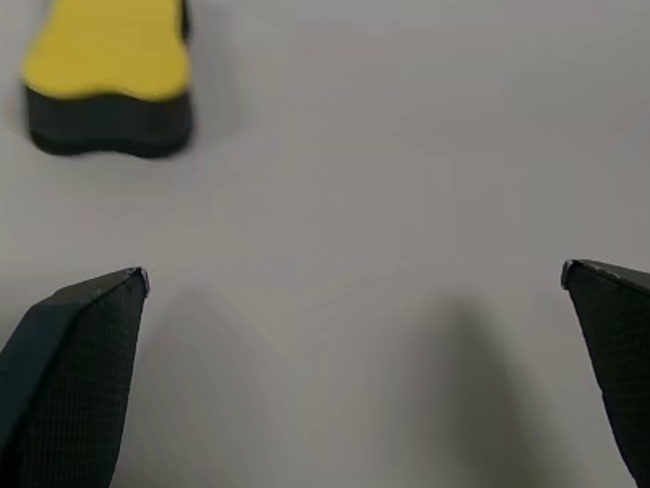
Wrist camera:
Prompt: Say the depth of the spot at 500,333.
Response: 130 millimeters

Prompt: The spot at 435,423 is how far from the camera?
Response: 116 millimeters

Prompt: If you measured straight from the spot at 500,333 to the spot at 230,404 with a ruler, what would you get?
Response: 55 millimeters

